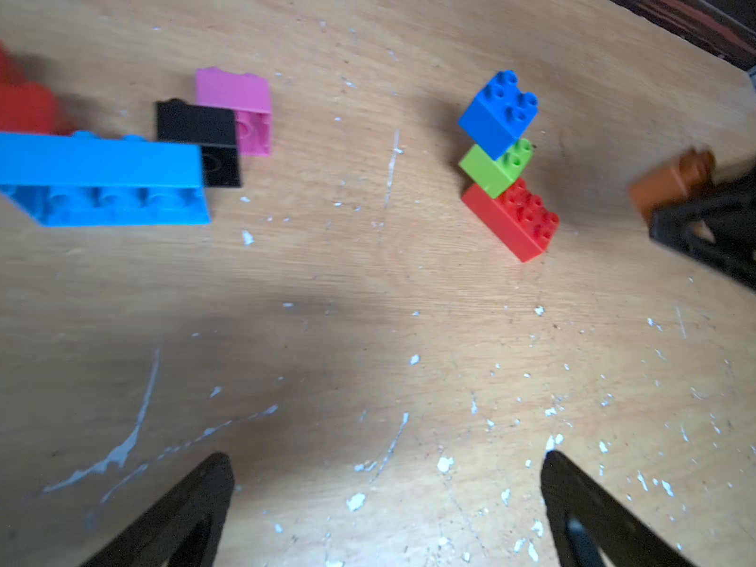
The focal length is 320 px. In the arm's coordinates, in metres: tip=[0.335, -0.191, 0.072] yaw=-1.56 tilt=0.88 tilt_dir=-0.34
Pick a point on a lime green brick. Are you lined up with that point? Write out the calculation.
Lime green brick: at (493, 174)
Spot straight below the gripper: (328, 444)
Error right in the picture ≈ 0.086 m
Error up in the picture ≈ 0.140 m
Picture right, in the arm's axes = (cos(yaw), sin(yaw)) = (cos(-1.56), sin(-1.56)) = (0.011, -1.000)
Picture up, in the arm's axes = (-sin(yaw), cos(yaw)) = (1.000, 0.011)
Move = error right × picture right + error up × picture up = 0.086 × (0.011, -1.000) + 0.140 × (1.000, 0.011) = (0.141, -0.084) m
Goal = tip + move = (0.335, -0.191) + (0.141, -0.084) = (0.476, -0.275) m
Length of the move = √(0.141² + (-0.084)²) = 0.164 m
Lined up (within 0.02 m)? 0.164 ≥ 0.02, so no
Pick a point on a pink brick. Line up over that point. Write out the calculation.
Pink brick: at (241, 93)
Spot straight below the gripper: (328, 444)
Error right in the picture ≈ -0.057 m
Error up in the picture ≈ 0.147 m
Picture right, in the arm's axes = (cos(yaw), sin(yaw)) = (cos(-1.56), sin(-1.56)) = (0.011, -1.000)
Picture up, in the arm's axes = (-sin(yaw), cos(yaw)) = (1.000, 0.011)
Move = error right × picture right + error up × picture up = -0.057 × (0.011, -1.000) + 0.147 × (1.000, 0.011) = (0.146, 0.059) m
Goal = tip + move = (0.335, -0.191) + (0.146, 0.059) = (0.481, -0.132) m
Length of the move = √(0.146² + 0.059²) = 0.157 m
Already lined up (within 0.02 m)? 0.157 ≥ 0.02, so no
